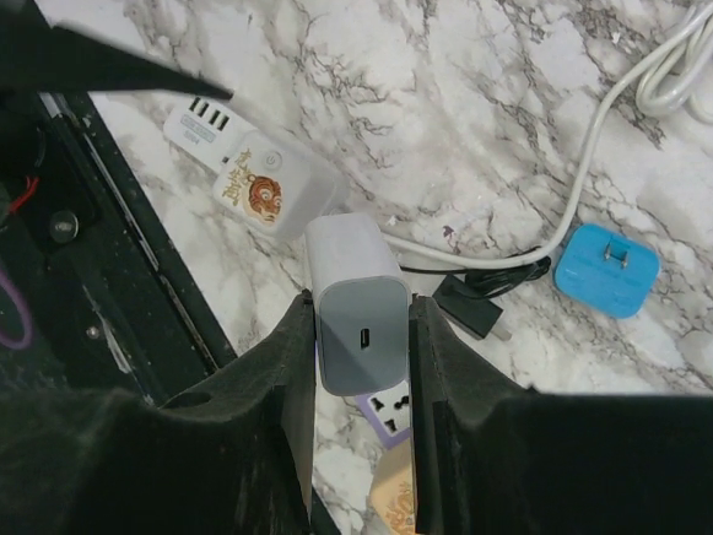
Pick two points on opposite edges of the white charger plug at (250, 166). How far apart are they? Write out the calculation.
Real size ≈ 5.4 cm
Edge pixels: (224, 206), (270, 138)
Apparent size = sqrt((270 - 224)^2 + (206 - 138)^2) = 82 px
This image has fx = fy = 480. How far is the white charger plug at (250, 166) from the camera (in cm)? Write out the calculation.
Distance = focal length * real size / apparent size = 480 * 5.4 / 82 = 31.6 cm
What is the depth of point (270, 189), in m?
0.315
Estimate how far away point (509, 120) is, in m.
0.379
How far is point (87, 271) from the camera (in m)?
0.440
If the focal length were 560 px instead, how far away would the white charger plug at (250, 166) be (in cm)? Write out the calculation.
Distance = focal length * real size / apparent size = 560 * 5.4 / 82 = 36.9 cm
